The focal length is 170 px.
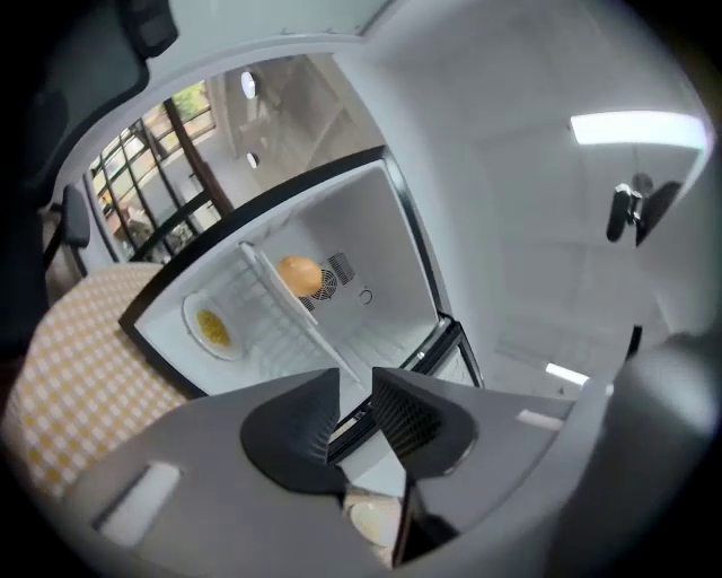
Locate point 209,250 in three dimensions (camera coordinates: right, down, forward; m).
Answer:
(-0.164, -0.042, 0.149)

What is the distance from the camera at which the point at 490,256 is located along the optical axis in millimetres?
2227

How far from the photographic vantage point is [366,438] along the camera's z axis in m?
0.28

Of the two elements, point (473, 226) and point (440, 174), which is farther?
point (473, 226)

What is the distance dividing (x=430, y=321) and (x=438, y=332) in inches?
1.31

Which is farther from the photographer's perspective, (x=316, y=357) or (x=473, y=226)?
(x=473, y=226)

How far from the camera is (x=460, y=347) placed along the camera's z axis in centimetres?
36.6

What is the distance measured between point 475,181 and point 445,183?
0.72 m

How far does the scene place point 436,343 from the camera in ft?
1.18

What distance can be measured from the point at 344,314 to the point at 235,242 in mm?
365

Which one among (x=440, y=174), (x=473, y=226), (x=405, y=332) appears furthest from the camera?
(x=473, y=226)

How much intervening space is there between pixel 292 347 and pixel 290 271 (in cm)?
28.5

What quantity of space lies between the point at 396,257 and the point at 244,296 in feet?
1.16

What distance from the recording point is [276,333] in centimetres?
40.6

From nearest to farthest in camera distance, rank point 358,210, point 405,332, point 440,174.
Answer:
point 358,210 < point 405,332 < point 440,174

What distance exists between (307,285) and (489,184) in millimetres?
2773

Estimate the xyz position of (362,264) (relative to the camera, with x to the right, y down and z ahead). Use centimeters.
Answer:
(0.9, -6.5, 46.9)

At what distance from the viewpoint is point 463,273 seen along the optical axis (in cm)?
190.7

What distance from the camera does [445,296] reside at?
1802 mm

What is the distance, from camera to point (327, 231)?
0.42 m

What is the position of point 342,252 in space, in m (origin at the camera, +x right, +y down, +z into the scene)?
(-0.046, -0.096, 0.450)

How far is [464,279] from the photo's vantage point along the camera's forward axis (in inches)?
76.45

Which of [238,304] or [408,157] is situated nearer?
[238,304]
